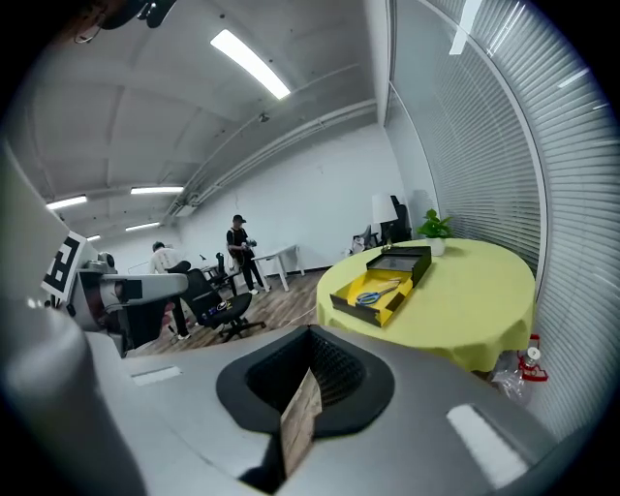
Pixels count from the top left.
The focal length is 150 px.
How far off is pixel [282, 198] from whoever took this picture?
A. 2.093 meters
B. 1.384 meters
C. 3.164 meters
C.
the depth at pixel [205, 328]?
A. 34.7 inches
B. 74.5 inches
B.
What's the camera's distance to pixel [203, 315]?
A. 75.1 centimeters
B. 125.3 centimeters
B.
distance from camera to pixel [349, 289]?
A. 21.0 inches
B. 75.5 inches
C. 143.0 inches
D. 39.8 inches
A.
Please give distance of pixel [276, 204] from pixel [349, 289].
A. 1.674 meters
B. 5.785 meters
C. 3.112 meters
C.
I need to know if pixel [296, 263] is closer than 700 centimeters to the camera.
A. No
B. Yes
B.
